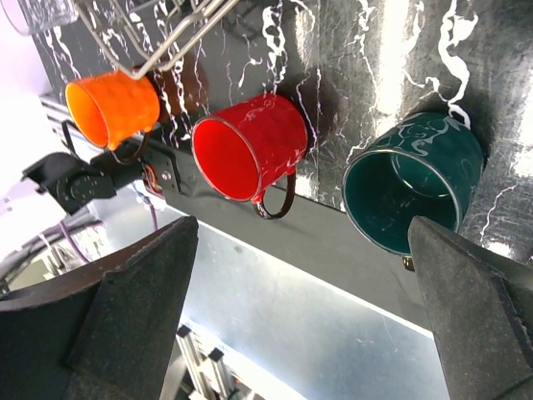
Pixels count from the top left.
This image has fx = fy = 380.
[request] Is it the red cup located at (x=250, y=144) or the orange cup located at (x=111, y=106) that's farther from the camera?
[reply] orange cup
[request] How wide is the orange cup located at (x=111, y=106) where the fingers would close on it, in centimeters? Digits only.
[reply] 11.5
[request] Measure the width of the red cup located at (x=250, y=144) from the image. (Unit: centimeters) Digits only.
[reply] 10.5
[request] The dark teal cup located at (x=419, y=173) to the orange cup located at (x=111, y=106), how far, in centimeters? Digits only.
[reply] 37.2
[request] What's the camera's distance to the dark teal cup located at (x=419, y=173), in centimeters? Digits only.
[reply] 33.4
